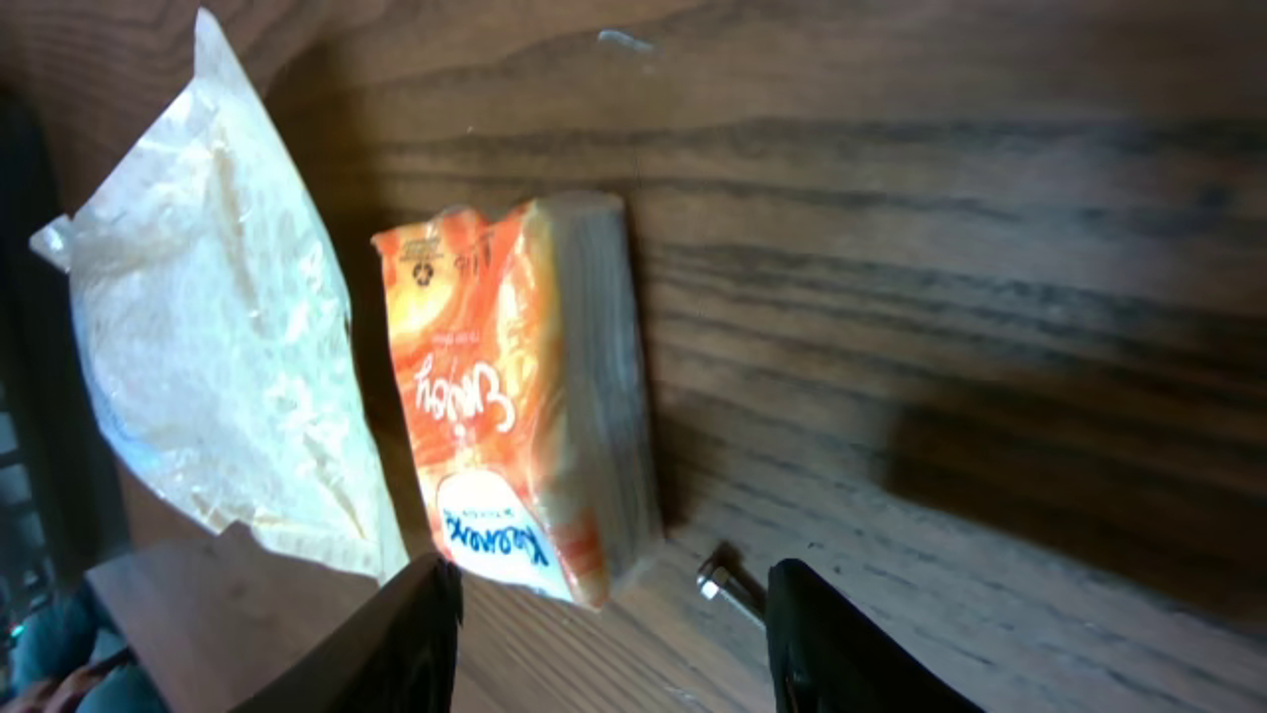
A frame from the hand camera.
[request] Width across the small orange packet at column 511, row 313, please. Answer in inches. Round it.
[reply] 2 in
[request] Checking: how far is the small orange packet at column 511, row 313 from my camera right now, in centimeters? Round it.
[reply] 11 cm
